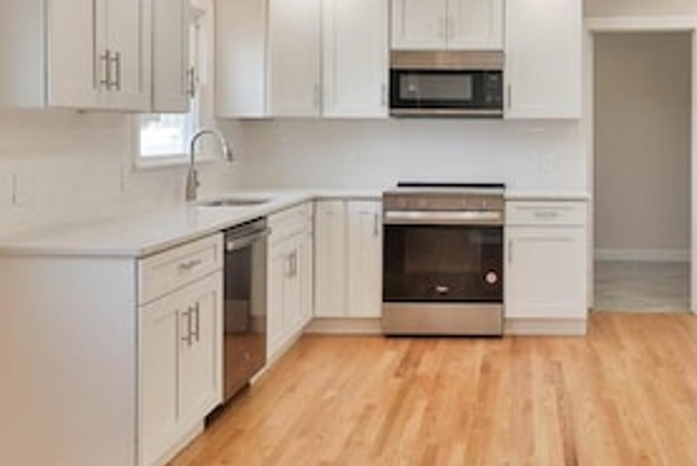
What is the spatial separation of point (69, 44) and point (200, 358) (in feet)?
4.48

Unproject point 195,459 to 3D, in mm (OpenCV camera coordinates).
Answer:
(-588, 903, 3363)

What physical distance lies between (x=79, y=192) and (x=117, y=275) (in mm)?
928

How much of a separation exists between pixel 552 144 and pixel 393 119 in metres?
1.15

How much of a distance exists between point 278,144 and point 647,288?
3310 mm

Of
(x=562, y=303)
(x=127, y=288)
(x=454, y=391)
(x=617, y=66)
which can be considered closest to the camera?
(x=127, y=288)

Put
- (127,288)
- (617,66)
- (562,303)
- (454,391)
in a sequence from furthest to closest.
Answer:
(617,66) → (562,303) → (454,391) → (127,288)

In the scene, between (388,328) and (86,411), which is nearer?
(86,411)

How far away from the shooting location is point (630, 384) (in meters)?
3.91

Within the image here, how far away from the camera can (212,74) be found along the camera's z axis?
17.0ft

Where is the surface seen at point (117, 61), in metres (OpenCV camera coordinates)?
(-0.92, -0.71, 3.30)

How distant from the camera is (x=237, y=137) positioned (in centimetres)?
559

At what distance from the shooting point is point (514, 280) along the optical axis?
15.9 feet

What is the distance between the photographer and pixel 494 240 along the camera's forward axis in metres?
4.78

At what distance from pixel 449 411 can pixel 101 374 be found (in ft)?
5.14

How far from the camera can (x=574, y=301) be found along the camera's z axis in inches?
188

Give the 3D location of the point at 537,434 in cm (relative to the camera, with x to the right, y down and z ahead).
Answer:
(84, 88, 335)

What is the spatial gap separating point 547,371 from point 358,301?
1.38 metres

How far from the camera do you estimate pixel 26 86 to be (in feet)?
9.52

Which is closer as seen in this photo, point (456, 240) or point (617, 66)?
point (456, 240)

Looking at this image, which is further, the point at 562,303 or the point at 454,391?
the point at 562,303

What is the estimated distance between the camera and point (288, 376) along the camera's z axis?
4406 millimetres

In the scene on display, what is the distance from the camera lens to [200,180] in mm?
5089
